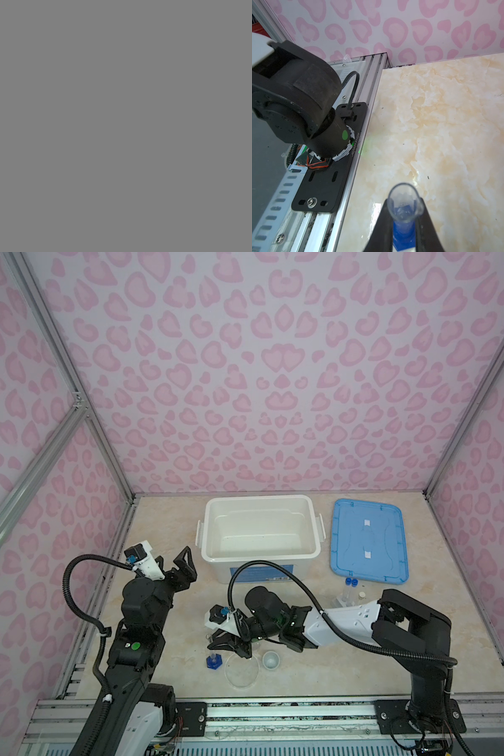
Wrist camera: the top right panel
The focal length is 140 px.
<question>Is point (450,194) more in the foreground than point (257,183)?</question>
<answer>yes</answer>
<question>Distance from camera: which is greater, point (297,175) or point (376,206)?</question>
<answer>Looks like point (297,175).</answer>
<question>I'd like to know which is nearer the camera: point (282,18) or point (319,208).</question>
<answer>Point (319,208) is closer to the camera.</answer>
